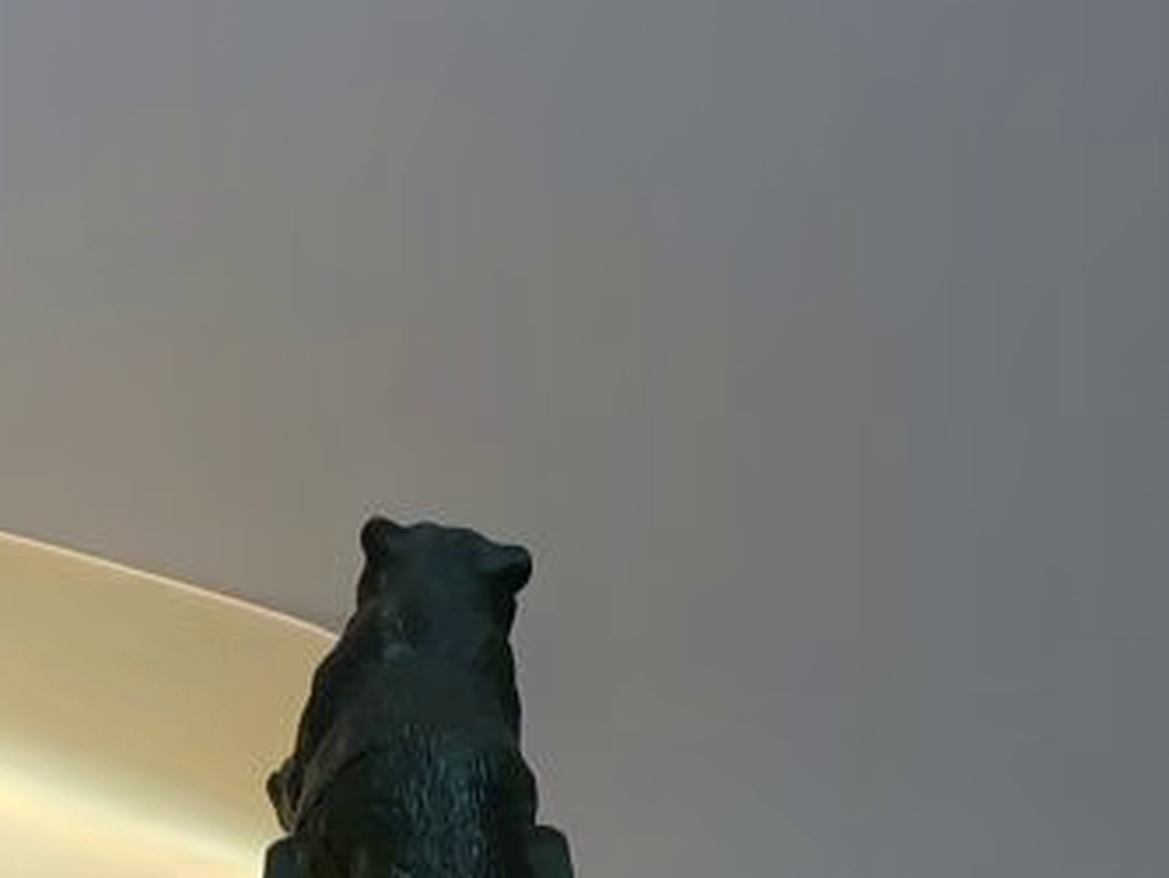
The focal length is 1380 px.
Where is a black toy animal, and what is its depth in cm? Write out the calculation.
Position in the image: (400, 792)
Opposite edges: (298, 848), (535, 825)
Apparent size = sqrt((535 - 298)^2 + (848 - 825)^2) = 238 px
True size: about 2.6 cm
Distance from the camera = focal length * true size / apparent size = 1380 * 2.6 / 238 = 15.1 cm
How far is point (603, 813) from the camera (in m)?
0.380
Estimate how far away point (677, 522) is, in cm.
33.4
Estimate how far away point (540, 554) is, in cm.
35.2
